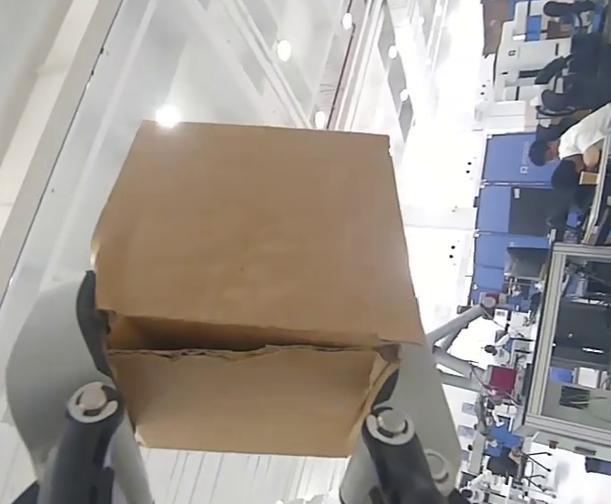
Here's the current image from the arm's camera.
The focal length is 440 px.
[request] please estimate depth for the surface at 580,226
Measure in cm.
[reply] 318
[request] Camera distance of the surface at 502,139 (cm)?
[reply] 815
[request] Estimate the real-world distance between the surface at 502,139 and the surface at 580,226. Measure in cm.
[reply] 546
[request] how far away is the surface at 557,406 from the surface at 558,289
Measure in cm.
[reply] 74
